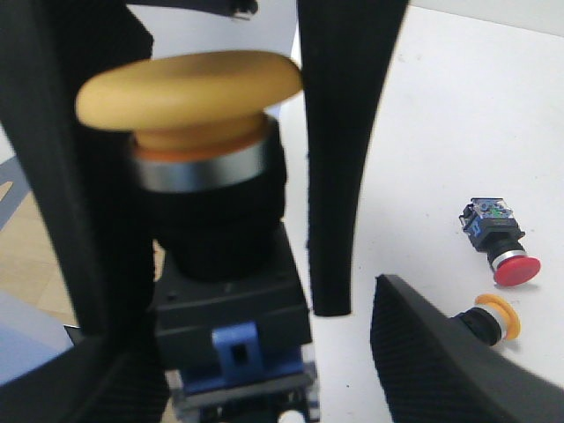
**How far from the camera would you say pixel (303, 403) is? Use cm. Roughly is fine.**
Approximately 9 centimetres.

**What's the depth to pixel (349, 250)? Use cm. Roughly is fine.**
Approximately 7 centimetres.

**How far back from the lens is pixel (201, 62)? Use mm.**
Approximately 67 millimetres.

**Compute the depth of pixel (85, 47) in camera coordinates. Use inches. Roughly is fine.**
Approximately 3 inches.

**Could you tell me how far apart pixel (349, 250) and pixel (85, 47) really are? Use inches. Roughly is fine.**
Approximately 2 inches.

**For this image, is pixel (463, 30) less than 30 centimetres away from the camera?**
No.

